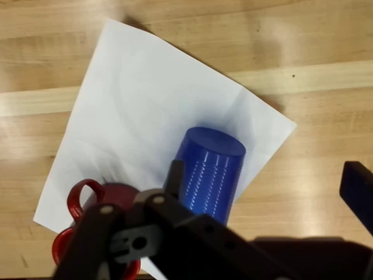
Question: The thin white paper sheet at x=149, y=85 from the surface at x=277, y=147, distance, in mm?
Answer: 154 mm.

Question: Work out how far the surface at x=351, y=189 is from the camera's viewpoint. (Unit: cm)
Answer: 14.3 cm.

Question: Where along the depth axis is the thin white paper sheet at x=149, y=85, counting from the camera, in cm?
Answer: 29.6 cm.

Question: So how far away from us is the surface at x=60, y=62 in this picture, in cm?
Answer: 29.7 cm.

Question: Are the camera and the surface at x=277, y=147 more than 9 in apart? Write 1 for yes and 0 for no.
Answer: 1

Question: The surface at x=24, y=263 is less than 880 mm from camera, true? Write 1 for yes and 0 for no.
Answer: 1

